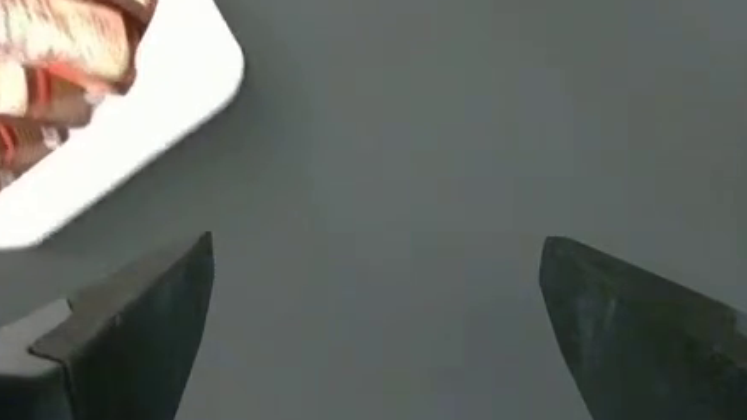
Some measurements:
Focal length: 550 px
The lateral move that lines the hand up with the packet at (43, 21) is 12.3 cm to the left.
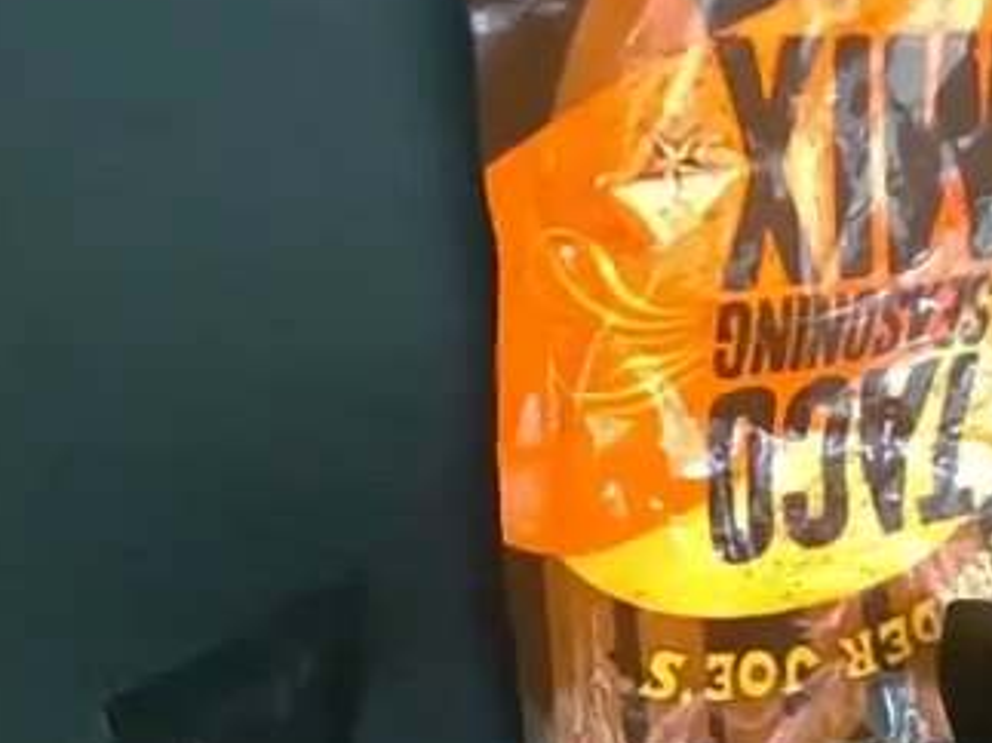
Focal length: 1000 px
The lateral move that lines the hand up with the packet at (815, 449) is 1.3 cm to the right.
